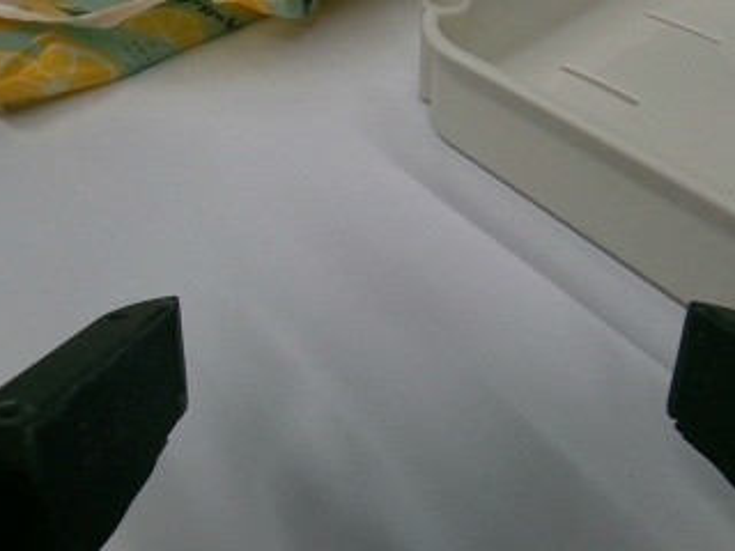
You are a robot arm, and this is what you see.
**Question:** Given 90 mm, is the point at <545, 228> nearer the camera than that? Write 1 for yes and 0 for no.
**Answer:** 0

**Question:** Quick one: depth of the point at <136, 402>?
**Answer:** around 71 mm

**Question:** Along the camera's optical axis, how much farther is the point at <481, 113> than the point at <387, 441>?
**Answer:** around 35 mm

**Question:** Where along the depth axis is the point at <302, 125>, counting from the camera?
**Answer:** around 188 mm

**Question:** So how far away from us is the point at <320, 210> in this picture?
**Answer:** around 163 mm

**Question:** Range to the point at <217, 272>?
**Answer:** around 150 mm

